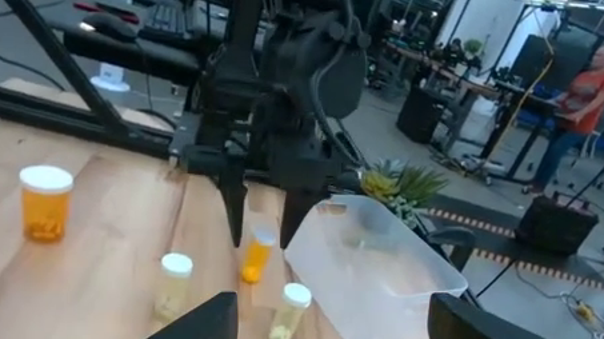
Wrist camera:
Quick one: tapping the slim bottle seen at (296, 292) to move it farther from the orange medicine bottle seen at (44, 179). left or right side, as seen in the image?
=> Left
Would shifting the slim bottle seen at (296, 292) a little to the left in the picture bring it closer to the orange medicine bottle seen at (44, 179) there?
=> Yes
